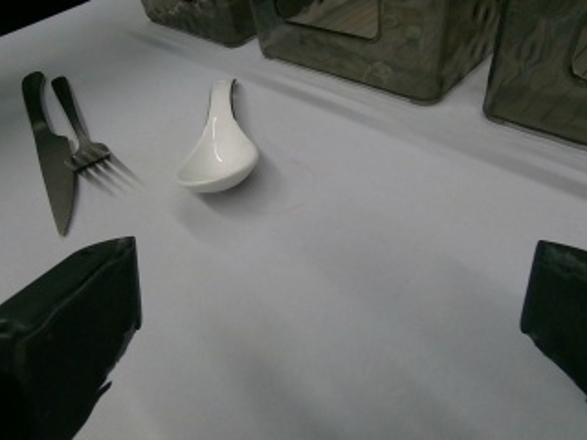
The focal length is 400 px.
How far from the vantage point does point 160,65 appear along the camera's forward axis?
32.0 centimetres

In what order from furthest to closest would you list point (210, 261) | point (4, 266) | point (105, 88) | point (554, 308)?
point (105, 88), point (4, 266), point (210, 261), point (554, 308)

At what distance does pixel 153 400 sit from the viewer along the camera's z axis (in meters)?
0.139

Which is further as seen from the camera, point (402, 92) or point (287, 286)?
point (402, 92)

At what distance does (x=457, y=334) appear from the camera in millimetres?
134

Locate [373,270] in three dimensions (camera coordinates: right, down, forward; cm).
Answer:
(3.1, 2.0, 15.7)

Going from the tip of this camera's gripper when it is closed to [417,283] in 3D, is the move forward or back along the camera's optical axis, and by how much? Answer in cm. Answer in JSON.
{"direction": "forward", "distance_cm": 3.8}

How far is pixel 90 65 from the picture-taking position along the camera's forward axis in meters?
0.350

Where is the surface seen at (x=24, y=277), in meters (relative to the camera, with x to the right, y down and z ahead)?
(-0.131, 0.028, 0.191)

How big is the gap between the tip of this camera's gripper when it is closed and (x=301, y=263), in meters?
0.054

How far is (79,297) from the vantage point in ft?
0.210

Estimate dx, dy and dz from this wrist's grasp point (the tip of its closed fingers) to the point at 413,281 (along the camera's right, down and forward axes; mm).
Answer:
(38, 15, 38)

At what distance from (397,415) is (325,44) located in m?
0.209

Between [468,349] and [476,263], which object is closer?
[468,349]

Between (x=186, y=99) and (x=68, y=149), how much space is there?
0.084m

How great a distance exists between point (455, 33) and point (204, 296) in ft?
0.597

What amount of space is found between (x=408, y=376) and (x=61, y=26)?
50.5 cm

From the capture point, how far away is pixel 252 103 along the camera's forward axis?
0.255 m

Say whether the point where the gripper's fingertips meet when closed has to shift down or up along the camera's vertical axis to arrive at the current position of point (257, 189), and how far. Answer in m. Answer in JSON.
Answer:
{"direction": "up", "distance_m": 0.024}

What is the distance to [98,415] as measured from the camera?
139 millimetres

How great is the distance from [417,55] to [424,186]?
0.245 feet

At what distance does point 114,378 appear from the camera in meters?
0.147

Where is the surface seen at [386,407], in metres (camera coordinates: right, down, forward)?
(0.029, 0.059, 0.124)

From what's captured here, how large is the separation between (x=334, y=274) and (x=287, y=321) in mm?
27

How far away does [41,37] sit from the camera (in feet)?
1.399

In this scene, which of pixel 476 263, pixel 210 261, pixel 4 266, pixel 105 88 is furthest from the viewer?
pixel 105 88

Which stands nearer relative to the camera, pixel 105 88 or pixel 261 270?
pixel 261 270
